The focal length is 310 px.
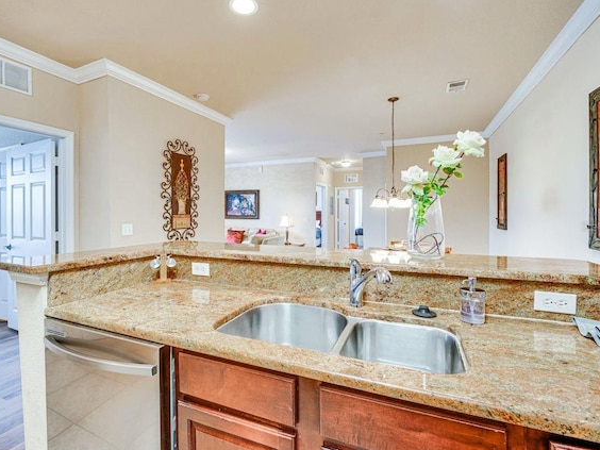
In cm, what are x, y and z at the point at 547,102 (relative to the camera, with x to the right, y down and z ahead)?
(213, -106, 275)

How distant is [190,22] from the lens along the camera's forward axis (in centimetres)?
217

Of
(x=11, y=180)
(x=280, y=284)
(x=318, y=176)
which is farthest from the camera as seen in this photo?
(x=318, y=176)

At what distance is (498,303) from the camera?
3.97 ft

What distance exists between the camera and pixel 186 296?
1451 millimetres

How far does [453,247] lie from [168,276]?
491 cm

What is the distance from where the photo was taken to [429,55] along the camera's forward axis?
2644mm

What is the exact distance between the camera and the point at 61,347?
1.17m

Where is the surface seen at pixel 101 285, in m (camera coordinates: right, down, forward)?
(-0.94, 0.29, 1.47)

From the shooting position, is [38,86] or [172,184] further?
[172,184]

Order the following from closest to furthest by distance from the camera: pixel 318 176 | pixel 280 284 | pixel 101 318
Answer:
pixel 101 318 → pixel 280 284 → pixel 318 176

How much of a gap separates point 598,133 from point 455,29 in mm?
1144

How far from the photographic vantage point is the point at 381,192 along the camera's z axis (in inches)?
256

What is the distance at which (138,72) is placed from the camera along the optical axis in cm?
290

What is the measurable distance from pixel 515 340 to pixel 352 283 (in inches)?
22.4

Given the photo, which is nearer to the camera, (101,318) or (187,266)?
(101,318)

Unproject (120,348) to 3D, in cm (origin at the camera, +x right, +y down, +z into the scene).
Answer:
(-63, 43, 108)

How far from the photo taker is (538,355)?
34.8 inches

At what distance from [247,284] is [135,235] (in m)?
1.96

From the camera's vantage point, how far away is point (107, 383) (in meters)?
1.11

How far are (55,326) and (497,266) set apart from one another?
1.77 meters

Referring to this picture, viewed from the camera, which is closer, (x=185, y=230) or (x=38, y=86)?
(x=38, y=86)

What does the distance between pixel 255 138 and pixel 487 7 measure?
401 centimetres
